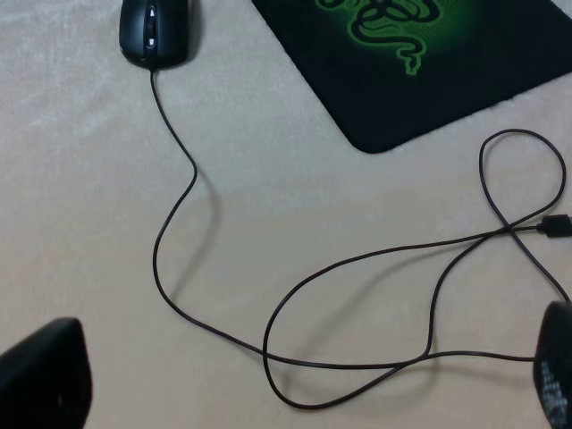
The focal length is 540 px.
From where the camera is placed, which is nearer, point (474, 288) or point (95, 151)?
point (474, 288)

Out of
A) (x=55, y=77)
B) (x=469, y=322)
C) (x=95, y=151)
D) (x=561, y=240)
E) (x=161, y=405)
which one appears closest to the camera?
(x=161, y=405)

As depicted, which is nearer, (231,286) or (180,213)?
(231,286)

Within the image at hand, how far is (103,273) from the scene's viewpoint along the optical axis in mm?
367

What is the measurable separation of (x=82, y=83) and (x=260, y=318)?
0.256m

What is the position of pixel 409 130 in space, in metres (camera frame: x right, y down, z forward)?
(0.098, -0.063, 0.428)

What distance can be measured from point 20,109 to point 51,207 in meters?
0.103

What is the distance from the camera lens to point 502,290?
36.0 cm

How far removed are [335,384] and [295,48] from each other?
0.945 ft

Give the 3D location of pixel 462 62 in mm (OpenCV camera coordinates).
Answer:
(150, -127, 465)

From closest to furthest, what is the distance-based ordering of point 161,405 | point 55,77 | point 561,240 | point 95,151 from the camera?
point 161,405 → point 561,240 → point 95,151 → point 55,77

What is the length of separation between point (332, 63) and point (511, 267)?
0.727 ft

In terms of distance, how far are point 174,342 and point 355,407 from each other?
117 mm

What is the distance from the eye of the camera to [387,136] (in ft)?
1.398

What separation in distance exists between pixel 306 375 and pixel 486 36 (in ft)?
1.106

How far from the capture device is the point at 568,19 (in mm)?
494

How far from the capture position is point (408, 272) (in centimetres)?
36.7

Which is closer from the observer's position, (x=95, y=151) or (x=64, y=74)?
(x=95, y=151)

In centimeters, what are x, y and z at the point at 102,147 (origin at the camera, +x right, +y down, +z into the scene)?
(-14.1, -4.9, 42.2)

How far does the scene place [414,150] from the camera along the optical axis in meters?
0.419

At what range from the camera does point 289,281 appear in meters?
0.363

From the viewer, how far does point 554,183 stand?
0.404 meters

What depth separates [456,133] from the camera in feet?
1.404
